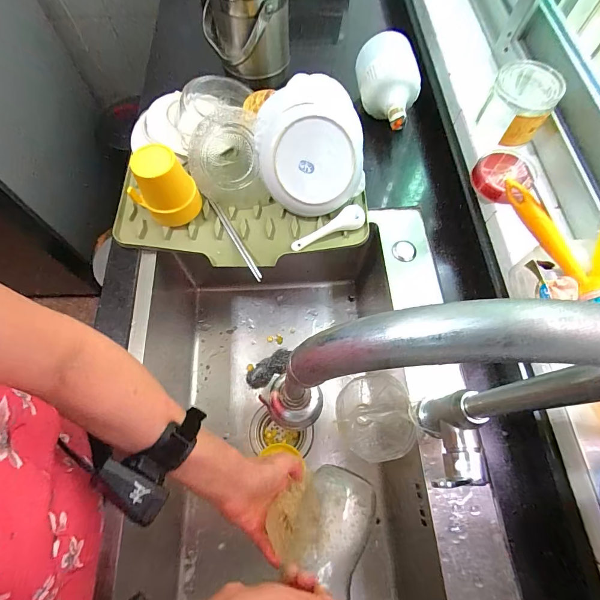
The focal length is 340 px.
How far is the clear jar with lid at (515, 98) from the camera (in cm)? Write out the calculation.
Edges: (535, 61), (490, 149)
True size across the line of sight ~ 13.5 cm
Apparent size = sqrt((535 - 490)**2 + (149 - 61)**2) = 99 px
Distance = focal length * true size / apparent size = 340 * 13.5 / 99 = 46.4 cm
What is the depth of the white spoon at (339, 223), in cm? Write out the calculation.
Edges: (291, 248), (364, 211)
True size across the line of sight ~ 13.0 cm
Apparent size = sqrt((364 - 291)**2 + (248 - 211)**2) = 82 px
Distance = focal length * true size / apparent size = 340 * 13.0 / 82 = 53.9 cm
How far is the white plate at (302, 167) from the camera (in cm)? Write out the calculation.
Edges: (309, 104), (309, 217)
True size across the line of sight ~ 16.9 cm
Apparent size = 217 - 104 = 113 px
Distance = focal length * true size / apparent size = 340 * 16.9 / 113 = 50.8 cm
